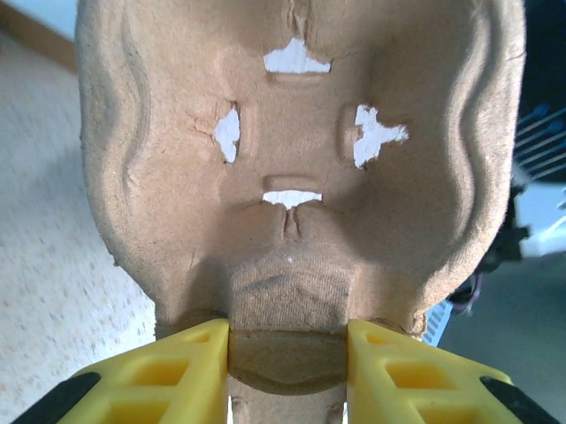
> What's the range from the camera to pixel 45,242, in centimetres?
30.9 centimetres.
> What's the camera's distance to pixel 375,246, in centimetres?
9.9 centimetres.
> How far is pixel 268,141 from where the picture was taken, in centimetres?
11.9 centimetres.
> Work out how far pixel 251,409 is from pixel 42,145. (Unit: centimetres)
35.0 centimetres.
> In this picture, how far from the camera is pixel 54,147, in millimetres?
336 millimetres.
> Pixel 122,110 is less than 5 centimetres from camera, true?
No.
